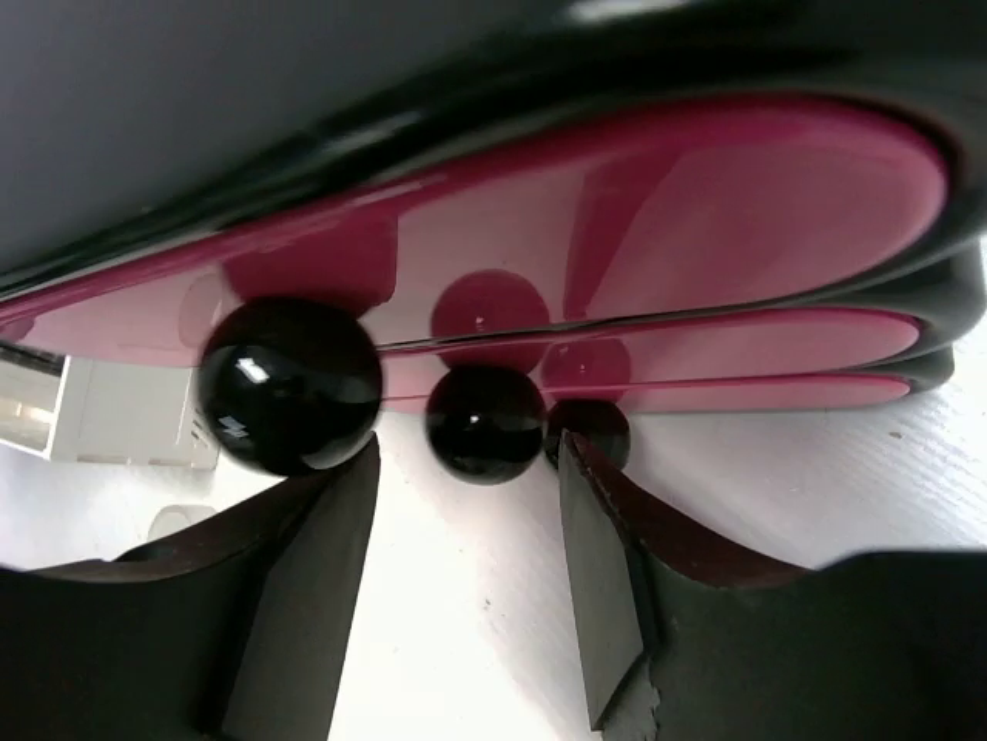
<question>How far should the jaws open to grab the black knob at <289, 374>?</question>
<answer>2.8 centimeters</answer>
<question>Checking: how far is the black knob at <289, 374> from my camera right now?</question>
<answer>9.0 centimeters</answer>
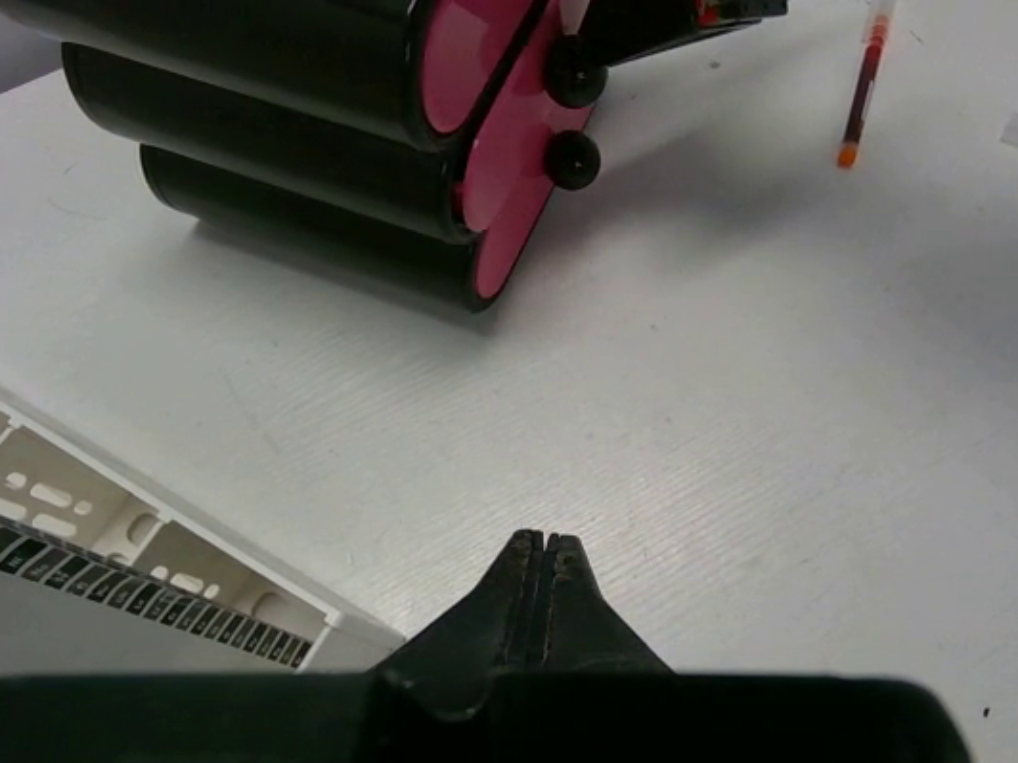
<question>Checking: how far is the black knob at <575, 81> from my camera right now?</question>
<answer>35.1 centimeters</answer>
